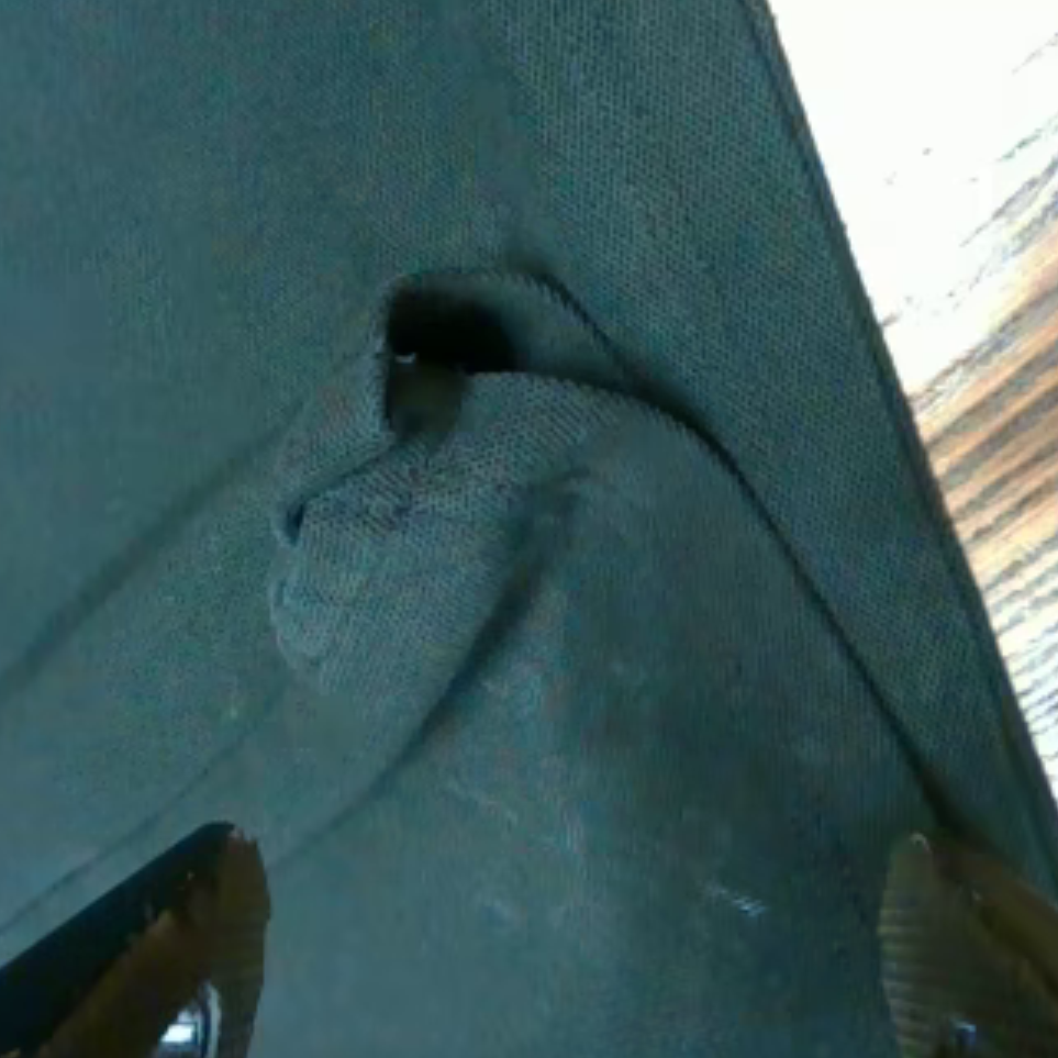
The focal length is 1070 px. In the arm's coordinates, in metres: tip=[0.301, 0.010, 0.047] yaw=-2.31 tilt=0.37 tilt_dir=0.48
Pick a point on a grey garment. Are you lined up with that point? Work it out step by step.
Grey garment: pixel (4, 173)
Spot straight below the gripper: (714, 638)
Gap right in the image ≈ -0.119 m
Gap up in the image ≈ 0.059 m
Image right, in the arm's axes = (cos(yaw), sin(yaw)) = (cos(-2.31), sin(-2.31)) = (-0.674, -0.739)
Image up, in the arm's axes = (-sin(yaw), cos(yaw)) = (0.739, -0.674)
Move = gap right × image right + gap up × image up = -0.119 × (-0.674, -0.739) + 0.059 × (0.739, -0.674) = (0.124, 0.048) m
Target = tip + move = (0.301, 0.010) + (0.124, 0.048) = (0.425, 0.058) m
Length of the move = √(0.124² + 0.048²) = 0.133 m
Lined up (within 0.02 m)? 0.133 ≥ 0.02, so no
